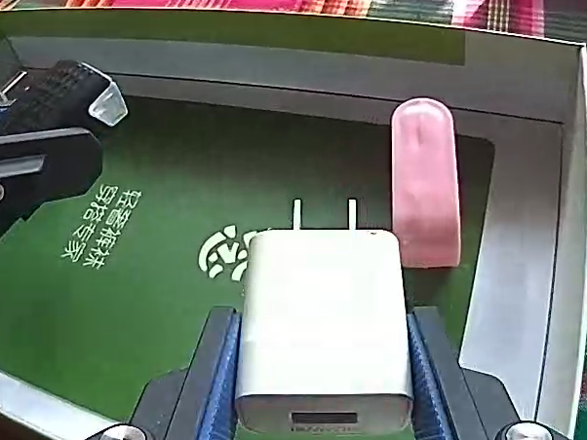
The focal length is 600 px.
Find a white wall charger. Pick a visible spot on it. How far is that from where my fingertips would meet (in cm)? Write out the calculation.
Where the fingertips would meet: at (321, 340), depth ≈ 12.9 cm
White wall charger: at (323, 328), depth ≈ 10.9 cm
Ahead = object depth - fingertip depth = 10.9 - 12.9 = -2.0 cm
Right of the fingertips ≈ 0.0 cm
Down from the fingertips ≈ -0.8 cm
Distance = √(ahead² + right² + down²) = √((-2.0)² + 0.0² + (-0.8)²) = 2.2 cm
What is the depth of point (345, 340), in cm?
10.8
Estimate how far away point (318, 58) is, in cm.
20.4
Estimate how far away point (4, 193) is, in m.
0.132
